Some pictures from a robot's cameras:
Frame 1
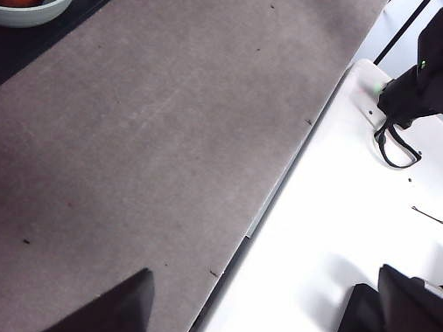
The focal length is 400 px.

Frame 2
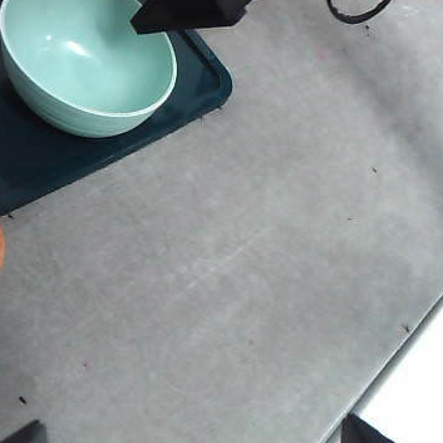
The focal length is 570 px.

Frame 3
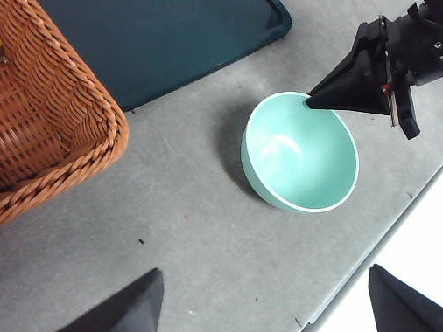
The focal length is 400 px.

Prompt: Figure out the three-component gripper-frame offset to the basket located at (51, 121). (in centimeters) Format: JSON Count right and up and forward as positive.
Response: {"right_cm": -17.6, "up_cm": 0.4, "forward_cm": 21.6}

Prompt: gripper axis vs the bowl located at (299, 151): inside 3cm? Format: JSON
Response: {"answer": false}

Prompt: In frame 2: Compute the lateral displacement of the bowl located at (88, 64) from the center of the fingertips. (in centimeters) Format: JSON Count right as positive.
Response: {"right_cm": -8.4}

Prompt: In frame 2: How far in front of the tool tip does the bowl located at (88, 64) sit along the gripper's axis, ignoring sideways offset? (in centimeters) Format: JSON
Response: {"answer_cm": 37.1}

